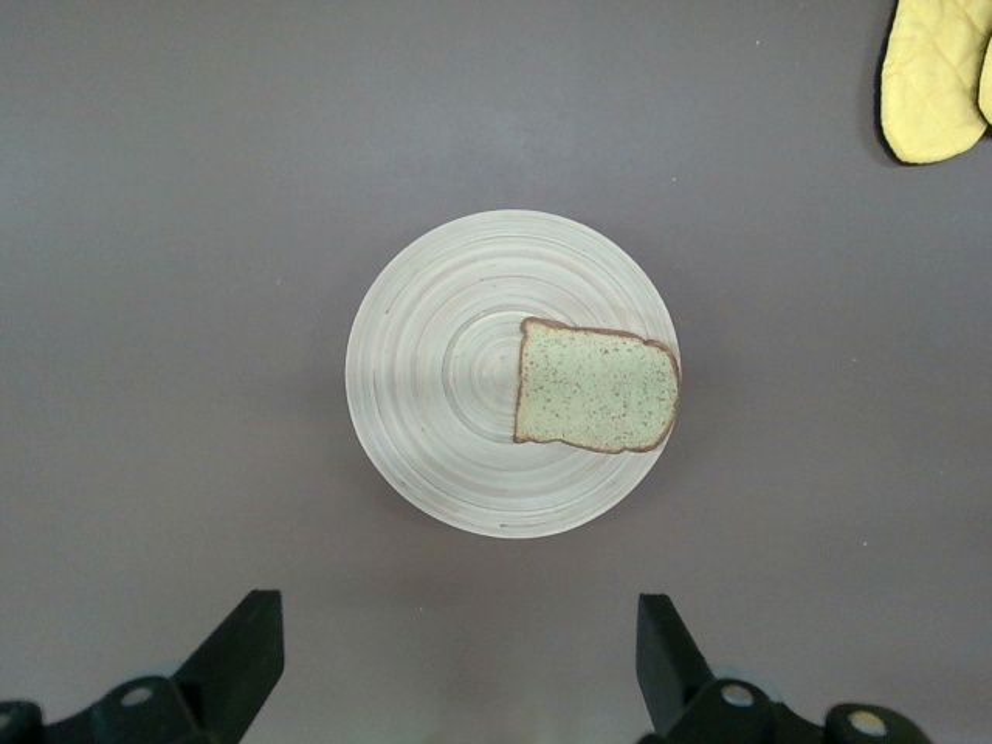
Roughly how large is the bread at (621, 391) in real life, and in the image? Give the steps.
Physical size: about 13.9 cm
Edge pixels: (519, 379), (678, 398)
Size in the image = sqrt((678 - 519)^2 + (398 - 379)^2) = 160 px
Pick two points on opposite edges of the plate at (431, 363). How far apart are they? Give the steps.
Physical size: about 29.5 cm
Edge pixels: (484, 534), (534, 213)
Size in the image = sqrt((534 - 484)^2 + (534 - 213)^2) = 325 px
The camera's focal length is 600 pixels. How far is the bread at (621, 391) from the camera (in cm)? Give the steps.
Depth = focal length * physical size / size in the image = 600 * 13.9 / 160 = 52.1 cm
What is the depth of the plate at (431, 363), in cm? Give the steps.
Depth = focal length * physical size / size in the image = 600 * 29.5 / 325 = 54.5 cm
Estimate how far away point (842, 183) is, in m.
0.529
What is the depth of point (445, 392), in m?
0.565
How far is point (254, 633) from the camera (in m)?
0.133
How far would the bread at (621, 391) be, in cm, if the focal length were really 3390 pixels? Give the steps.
Depth = focal length * physical size / size in the image = 3390 * 13.9 / 160 = 294.5 cm
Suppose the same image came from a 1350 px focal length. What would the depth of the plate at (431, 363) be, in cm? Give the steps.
Depth = focal length * physical size / size in the image = 1350 * 29.5 / 325 = 122.5 cm
